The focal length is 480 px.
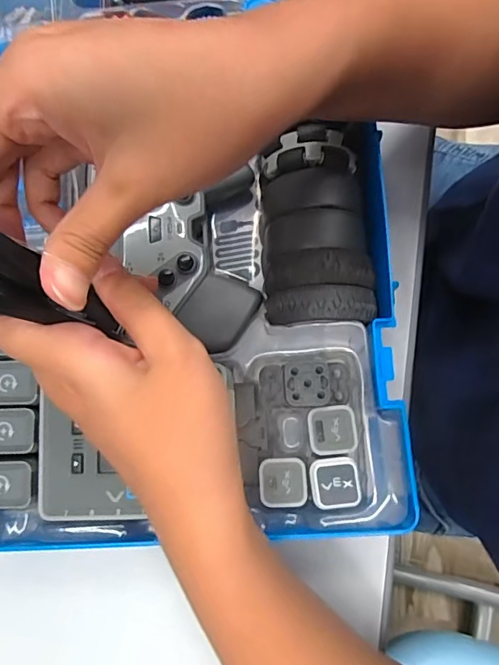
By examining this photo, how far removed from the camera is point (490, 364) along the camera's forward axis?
0.26 m

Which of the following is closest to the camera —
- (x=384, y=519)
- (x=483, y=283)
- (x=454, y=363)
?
(x=384, y=519)

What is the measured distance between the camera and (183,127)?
14.9 centimetres

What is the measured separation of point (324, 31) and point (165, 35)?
5.7 centimetres

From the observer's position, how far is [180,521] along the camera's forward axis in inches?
7.48

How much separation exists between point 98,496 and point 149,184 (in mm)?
164

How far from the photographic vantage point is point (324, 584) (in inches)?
11.49

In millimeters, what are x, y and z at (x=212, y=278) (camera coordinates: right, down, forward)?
(-22, -33, 291)

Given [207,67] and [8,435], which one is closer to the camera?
[207,67]

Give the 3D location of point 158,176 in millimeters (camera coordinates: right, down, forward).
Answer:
(-30, -51, 157)

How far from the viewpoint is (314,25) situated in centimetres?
16.6

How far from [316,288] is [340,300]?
0.046ft

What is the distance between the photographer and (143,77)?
0.455 feet

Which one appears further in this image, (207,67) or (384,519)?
(384,519)

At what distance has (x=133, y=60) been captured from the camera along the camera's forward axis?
137 mm

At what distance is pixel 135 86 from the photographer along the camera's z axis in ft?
0.46

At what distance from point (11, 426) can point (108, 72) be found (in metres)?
0.19

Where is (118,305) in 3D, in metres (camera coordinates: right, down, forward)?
(-0.055, -0.012, 0.202)

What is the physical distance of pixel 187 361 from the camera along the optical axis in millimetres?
194

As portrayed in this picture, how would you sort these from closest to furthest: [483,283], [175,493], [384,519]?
[175,493], [384,519], [483,283]

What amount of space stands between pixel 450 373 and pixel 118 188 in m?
0.24

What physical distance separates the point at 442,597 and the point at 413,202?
0.81 metres

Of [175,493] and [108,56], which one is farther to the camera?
[175,493]
